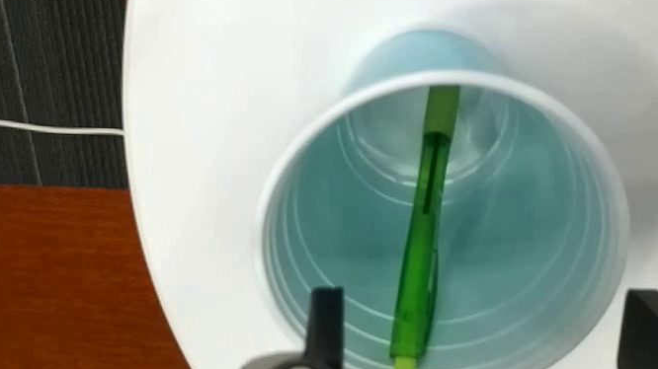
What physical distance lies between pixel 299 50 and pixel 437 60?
68 mm

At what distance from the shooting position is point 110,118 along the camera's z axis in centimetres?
102.2

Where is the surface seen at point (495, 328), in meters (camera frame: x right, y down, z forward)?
(0.052, 0.045, 0.222)

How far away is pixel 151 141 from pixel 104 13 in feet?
2.39

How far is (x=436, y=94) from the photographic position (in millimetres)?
252

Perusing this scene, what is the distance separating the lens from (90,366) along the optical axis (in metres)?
1.23

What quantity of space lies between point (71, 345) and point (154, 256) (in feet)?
3.25

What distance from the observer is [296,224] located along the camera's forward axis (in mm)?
210

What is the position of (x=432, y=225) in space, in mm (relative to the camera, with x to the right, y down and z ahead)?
(33, 13, 227)

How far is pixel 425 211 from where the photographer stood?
23.0 cm

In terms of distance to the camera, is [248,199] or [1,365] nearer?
[248,199]

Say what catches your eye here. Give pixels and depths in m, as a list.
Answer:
- green pen (417, 274): 0.217 m

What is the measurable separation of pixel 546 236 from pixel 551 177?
0.02 m

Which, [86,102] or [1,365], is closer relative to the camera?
[86,102]

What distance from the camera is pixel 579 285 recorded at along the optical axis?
200 millimetres

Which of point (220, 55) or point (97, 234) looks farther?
point (97, 234)

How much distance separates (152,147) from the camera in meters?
0.30

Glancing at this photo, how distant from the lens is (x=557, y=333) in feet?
0.66
